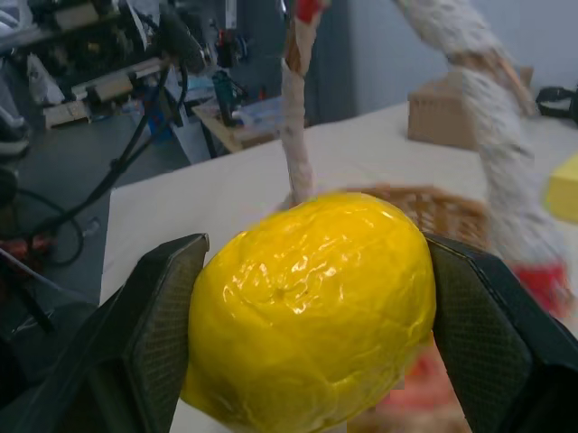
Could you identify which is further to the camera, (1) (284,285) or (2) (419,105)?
(2) (419,105)

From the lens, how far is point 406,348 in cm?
7.8

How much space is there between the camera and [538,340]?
57 mm

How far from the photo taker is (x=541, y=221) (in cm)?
11.9

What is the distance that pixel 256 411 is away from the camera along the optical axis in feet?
0.233

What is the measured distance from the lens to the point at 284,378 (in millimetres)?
67

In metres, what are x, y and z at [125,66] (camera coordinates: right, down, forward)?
(-0.087, -0.082, 0.194)

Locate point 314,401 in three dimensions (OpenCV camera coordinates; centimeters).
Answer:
(0.6, 3.7, 7.0)

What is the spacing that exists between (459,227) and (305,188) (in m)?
0.128

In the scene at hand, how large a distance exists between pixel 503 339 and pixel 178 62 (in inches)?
8.32

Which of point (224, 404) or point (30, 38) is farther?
point (30, 38)

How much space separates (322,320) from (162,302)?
0.100 ft

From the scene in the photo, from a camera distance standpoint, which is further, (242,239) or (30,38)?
(30,38)

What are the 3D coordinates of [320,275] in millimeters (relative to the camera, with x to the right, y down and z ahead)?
(7, 12, 73)

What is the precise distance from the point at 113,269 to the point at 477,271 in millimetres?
491

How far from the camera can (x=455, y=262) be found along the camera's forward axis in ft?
0.253

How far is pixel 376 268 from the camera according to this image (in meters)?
0.075

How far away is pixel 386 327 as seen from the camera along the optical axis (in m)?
0.073

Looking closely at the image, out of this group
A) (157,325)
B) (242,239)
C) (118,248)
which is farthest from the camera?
(118,248)

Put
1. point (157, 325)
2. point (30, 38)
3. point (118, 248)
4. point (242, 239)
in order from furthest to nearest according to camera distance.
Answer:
1. point (118, 248)
2. point (30, 38)
3. point (242, 239)
4. point (157, 325)

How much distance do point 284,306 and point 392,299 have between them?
2.3cm

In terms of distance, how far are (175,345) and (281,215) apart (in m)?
0.039

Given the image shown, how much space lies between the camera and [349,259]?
7.5 cm
